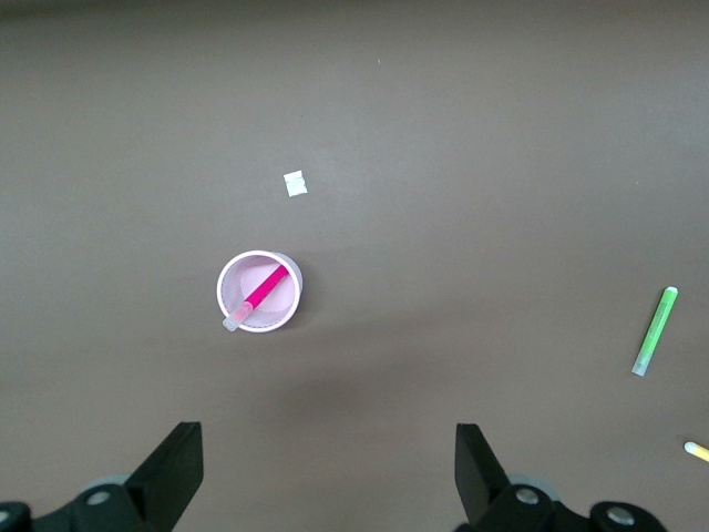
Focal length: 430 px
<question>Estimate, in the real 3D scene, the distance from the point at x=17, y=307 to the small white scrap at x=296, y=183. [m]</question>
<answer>Roughly 0.396 meters.</answer>
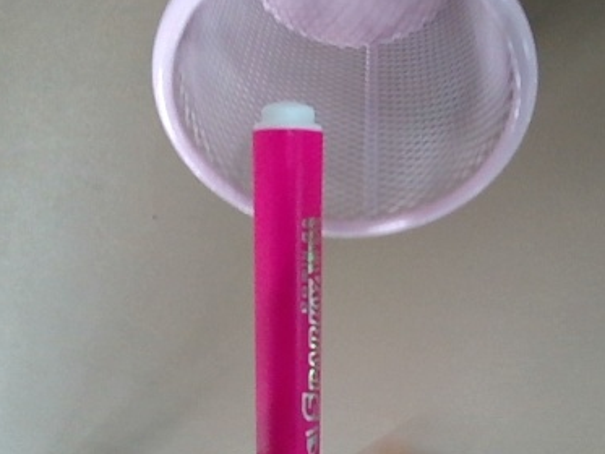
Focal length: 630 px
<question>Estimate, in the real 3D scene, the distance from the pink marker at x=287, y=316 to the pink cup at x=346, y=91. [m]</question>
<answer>Roughly 0.109 meters.</answer>
